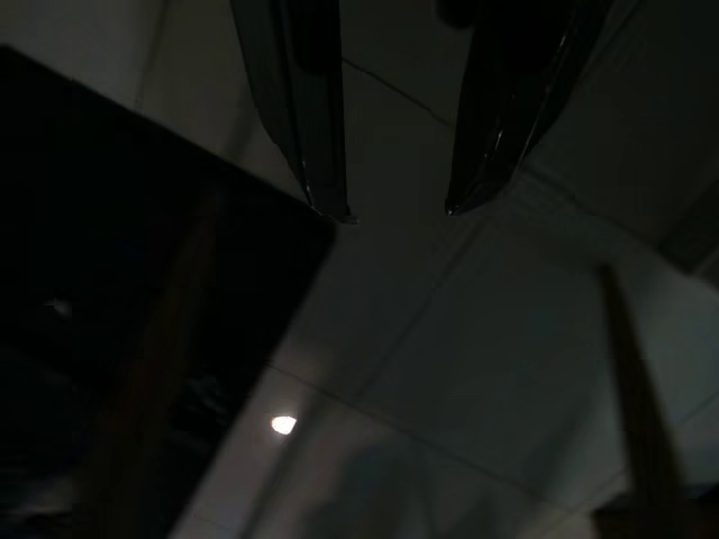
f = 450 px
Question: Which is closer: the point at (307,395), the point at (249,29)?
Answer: Of the point at (249,29) and the point at (307,395), the one nearer the lens is the point at (249,29).

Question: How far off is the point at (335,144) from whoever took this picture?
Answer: Looking through the camera, the point at (335,144) is about 80 millimeters away.

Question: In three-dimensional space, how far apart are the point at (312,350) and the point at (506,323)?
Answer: The vector from the point at (312,350) to the point at (506,323) has a length of 380 millimeters.

